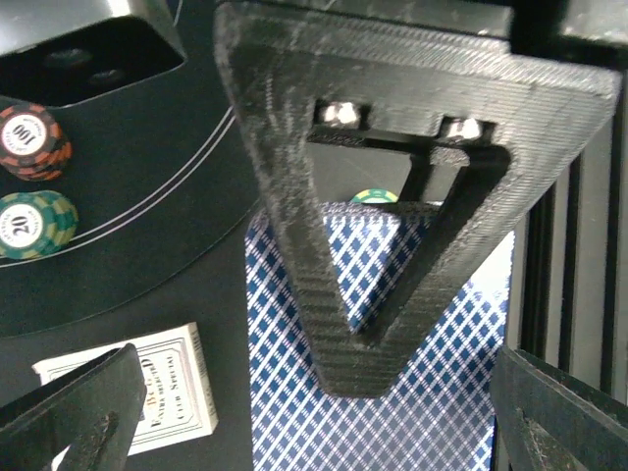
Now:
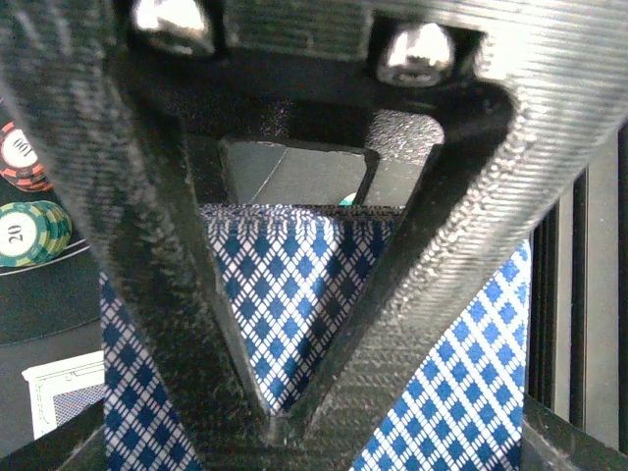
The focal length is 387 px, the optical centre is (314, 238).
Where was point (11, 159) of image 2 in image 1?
[11, 146]
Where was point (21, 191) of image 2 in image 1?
[22, 181]
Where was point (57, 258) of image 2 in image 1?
[63, 250]
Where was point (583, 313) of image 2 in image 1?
[572, 306]
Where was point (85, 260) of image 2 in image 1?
[93, 252]
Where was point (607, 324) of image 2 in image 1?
[593, 316]
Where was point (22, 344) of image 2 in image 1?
[29, 337]
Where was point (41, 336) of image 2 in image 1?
[49, 328]
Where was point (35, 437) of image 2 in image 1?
hidden
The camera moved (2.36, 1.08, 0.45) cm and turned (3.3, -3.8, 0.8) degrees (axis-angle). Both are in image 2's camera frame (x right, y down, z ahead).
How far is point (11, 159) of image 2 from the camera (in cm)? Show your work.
In image 1: (11, 146)
Lens distortion: small
Corrected for the turn = (11, 146) rotated by (-3.3, 3.8, -0.8) degrees = (52, 177)
Disparity in x = 52 - 11 = 41 px
Pixels from centre = 52 - 314 = -262 px
Depth = (focal length × move right - pixels from centre × move ahead) / disparity = (387 × 2.36 - (-262) × 0.45) / 41 = (913.32 - (-117.9)) / 41 = 1031.22 / 41 = 25.2 cm
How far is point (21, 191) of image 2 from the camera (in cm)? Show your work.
In image 1: (22, 181)
Lens distortion: small
Corrected for the turn = (22, 181) rotated by (-3.3, 3.8, -0.8) degrees = (61, 209)
Disparity in x = 61 - 21 = 40 px
Pixels from centre = 61 - 314 = -253 px
Depth = (focal length × move right - pixels from centre × move ahead) / disparity = (387 × 2.36 - (-253) × 0.45) / 40 = (913.32 - (-113.85)) / 40 = 1027.17 / 40 = 25.7 cm
